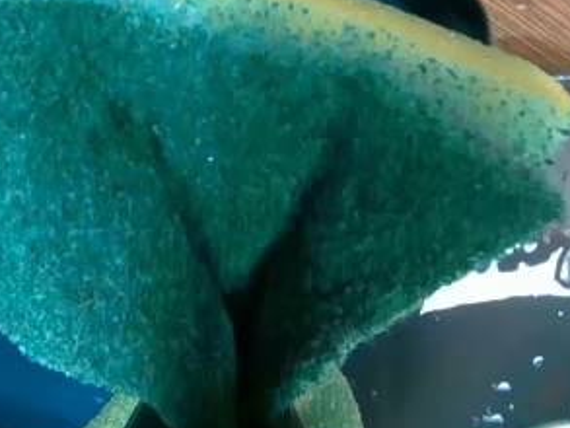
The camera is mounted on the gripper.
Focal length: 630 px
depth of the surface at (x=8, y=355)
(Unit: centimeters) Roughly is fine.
27

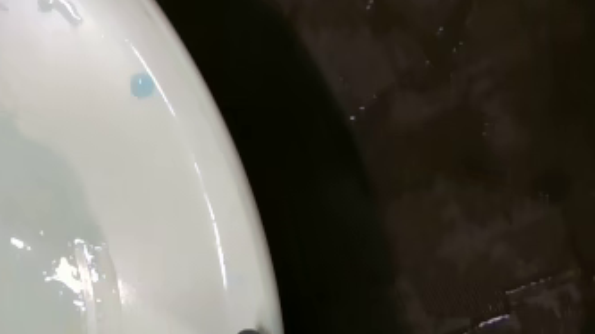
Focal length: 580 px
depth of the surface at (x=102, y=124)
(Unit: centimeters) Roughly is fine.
9

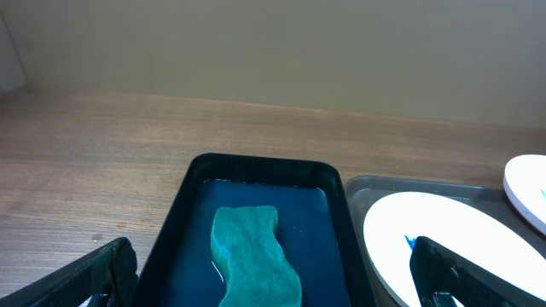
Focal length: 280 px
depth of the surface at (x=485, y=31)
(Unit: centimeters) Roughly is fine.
52

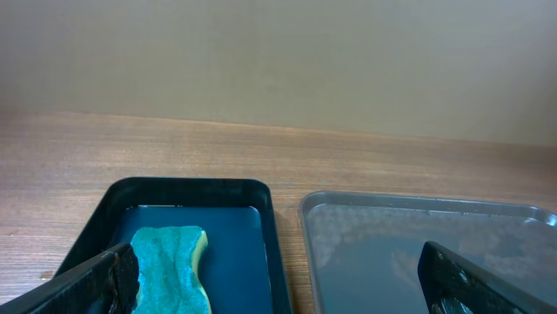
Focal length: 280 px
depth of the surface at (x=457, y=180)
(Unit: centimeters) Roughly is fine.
51

